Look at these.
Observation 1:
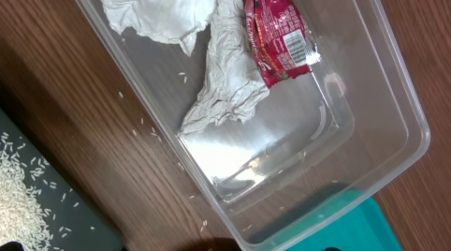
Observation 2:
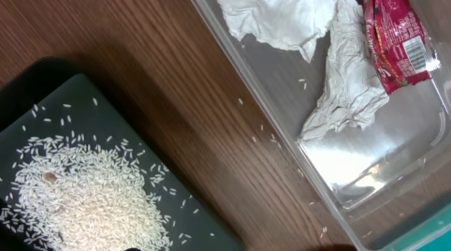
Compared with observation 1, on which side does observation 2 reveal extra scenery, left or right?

left

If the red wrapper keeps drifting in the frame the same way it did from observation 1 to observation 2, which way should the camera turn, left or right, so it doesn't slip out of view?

right

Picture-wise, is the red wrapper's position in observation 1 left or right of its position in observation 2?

left

